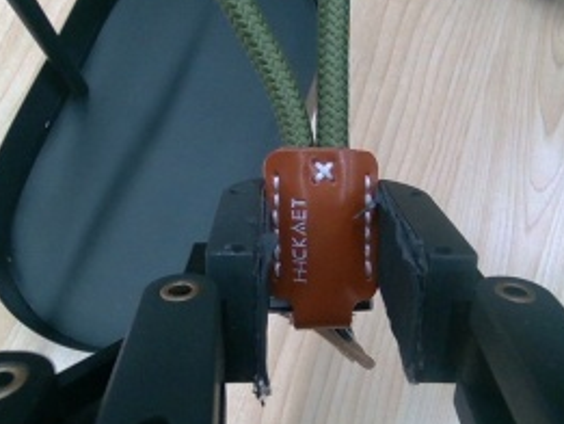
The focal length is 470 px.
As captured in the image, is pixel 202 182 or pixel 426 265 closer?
pixel 426 265

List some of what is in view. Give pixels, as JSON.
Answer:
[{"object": "green cord", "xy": [325, 55]}]

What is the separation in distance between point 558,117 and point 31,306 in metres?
0.366

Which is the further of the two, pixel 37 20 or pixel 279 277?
pixel 37 20

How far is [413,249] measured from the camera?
0.079 metres

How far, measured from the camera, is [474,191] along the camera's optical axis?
30.9 centimetres

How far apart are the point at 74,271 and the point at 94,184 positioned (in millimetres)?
55

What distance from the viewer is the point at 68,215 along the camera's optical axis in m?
0.292

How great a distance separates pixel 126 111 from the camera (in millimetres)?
311

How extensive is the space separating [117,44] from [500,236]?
28.5cm

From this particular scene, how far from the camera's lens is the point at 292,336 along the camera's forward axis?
0.281 metres

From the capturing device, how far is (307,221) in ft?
0.304

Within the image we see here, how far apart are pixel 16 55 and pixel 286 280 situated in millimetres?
311

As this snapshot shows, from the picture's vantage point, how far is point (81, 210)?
29.3 cm

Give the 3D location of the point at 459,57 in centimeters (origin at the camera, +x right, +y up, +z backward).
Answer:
(12.6, 11.0, -33.3)

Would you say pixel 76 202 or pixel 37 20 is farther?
pixel 76 202

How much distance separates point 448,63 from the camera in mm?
331

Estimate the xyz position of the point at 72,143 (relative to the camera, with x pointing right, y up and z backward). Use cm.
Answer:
(-13.4, 4.3, -30.3)
